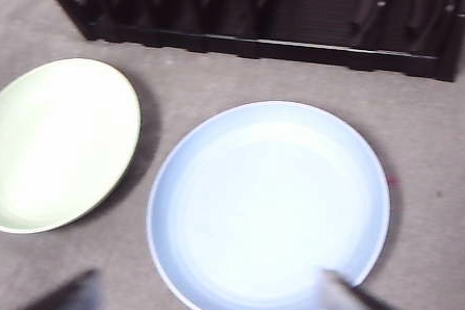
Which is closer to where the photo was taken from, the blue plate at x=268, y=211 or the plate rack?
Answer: blue plate
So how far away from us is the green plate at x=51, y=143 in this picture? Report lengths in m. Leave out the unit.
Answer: 0.50
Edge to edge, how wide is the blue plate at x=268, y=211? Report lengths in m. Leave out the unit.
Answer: 0.20
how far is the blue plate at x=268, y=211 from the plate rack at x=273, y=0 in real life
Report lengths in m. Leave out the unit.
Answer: 0.23
